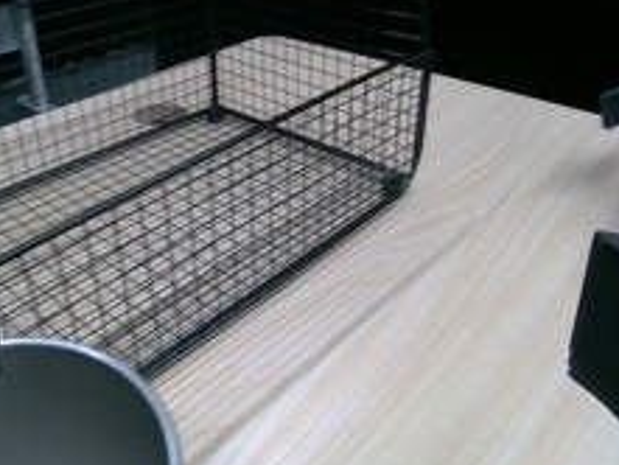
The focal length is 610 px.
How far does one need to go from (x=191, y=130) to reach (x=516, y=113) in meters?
0.287

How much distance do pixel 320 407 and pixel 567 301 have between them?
15.7 cm

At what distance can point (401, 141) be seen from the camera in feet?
1.661

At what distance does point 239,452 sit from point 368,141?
12.24 inches

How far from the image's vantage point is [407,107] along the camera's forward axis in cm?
56.7

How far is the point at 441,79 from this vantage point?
629mm

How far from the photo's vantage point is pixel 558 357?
0.314 meters

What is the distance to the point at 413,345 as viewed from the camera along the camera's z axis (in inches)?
12.41

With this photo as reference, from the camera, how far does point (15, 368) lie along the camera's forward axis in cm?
15.0

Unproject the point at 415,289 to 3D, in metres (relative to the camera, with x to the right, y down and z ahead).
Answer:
(0.058, 0.032, 0.351)

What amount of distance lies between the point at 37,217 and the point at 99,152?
3.57 inches

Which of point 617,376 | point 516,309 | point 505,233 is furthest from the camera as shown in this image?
point 505,233

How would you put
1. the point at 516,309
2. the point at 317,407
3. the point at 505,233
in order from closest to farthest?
1. the point at 317,407
2. the point at 516,309
3. the point at 505,233

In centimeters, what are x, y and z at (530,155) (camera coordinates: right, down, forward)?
(16.8, -6.0, 49.2)

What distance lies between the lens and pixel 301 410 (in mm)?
278

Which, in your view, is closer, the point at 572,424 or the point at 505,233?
the point at 572,424

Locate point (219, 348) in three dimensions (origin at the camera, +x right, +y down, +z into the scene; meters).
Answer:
(-0.046, 0.058, 0.306)

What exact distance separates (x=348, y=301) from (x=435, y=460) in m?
0.102

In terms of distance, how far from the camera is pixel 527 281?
363mm

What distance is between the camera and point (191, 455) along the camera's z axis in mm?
253

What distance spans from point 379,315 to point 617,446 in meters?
0.117

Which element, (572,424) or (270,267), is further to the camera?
(270,267)

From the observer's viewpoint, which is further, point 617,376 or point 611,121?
point 611,121
